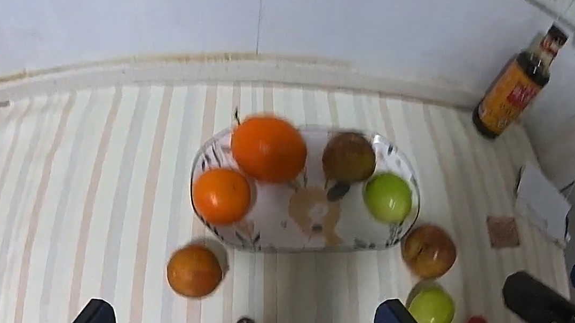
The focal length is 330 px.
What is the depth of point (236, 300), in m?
0.336
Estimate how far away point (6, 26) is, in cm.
31.5
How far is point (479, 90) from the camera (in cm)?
42.8
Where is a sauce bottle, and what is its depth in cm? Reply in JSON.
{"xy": [503, 108], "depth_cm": 37.3}
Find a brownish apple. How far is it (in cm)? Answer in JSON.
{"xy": [428, 250], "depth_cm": 30.9}
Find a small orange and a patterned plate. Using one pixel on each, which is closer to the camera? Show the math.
Small orange: pixel (221, 190), depth ≈ 31.9 cm
Patterned plate: pixel (292, 217), depth ≈ 36.7 cm
Comparison: 31.9 < 36.7
Answer: small orange
